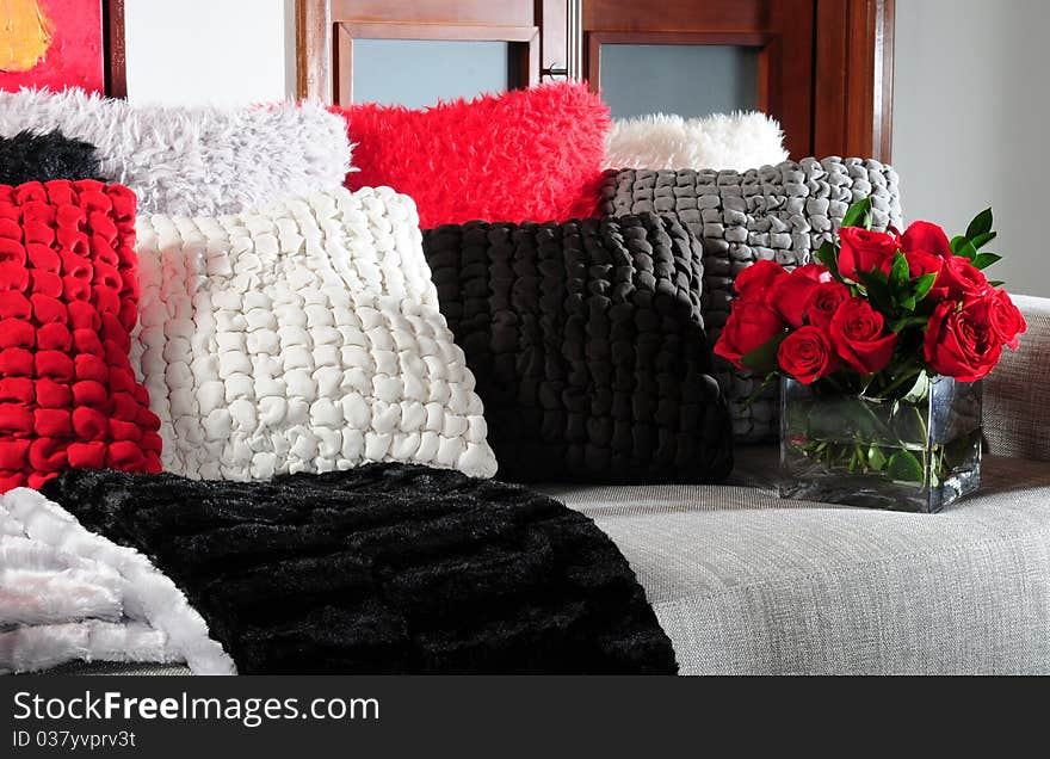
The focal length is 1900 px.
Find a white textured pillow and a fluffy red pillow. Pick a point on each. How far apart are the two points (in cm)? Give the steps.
White textured pillow: at (303, 343), depth ≈ 229.5 cm
Fluffy red pillow: at (487, 155), depth ≈ 271.6 cm
Offset in the image plane ≈ 34.8 cm
Depth offset = 271.6 - 229.5 = 42.1 cm
Straight-line distance = sqrt(offset in the image plane^2 + depth offset^2) = sqrt(34.8^2 + 42.1^2) = 54.6 cm
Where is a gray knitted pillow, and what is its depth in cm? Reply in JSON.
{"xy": [753, 234], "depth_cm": 267.5}
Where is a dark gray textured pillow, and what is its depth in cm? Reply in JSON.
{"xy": [586, 347], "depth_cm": 243.6}
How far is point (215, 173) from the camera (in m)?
2.528
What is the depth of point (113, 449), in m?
2.173
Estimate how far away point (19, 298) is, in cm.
216.7
